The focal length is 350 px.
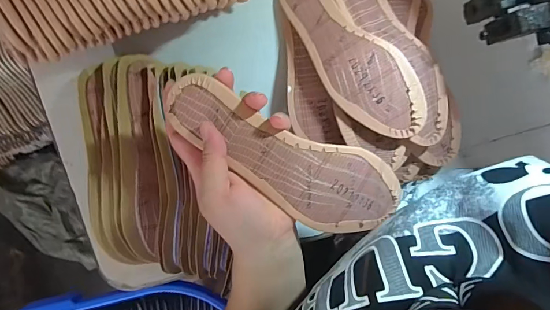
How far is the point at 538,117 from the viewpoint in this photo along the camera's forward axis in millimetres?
452

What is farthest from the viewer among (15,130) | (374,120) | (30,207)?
(30,207)

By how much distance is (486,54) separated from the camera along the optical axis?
0.44m

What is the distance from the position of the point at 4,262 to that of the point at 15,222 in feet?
0.55

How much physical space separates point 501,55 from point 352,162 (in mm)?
301

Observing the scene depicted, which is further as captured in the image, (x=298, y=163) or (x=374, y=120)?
(x=374, y=120)

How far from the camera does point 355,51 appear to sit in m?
0.35

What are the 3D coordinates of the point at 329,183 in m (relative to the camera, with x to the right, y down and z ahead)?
(0.045, 0.023, 0.287)

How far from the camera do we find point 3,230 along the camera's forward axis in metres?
1.22

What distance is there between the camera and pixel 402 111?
0.35 m

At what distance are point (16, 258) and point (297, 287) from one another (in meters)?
1.34

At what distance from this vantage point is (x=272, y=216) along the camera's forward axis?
0.918 feet

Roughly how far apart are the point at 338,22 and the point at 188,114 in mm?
194

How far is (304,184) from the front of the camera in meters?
0.28

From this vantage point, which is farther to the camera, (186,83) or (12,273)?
(12,273)

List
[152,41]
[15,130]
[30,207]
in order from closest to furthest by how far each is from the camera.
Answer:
[152,41], [15,130], [30,207]

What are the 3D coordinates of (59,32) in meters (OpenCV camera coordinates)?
(-0.208, -0.119, 0.334)

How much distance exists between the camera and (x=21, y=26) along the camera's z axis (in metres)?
0.30

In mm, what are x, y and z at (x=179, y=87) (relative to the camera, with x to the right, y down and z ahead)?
(-76, -54, 275)

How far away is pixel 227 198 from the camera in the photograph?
25.8 centimetres

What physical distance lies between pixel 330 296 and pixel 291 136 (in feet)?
0.42

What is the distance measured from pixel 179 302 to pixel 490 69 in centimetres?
55.0

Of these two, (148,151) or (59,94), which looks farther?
(59,94)
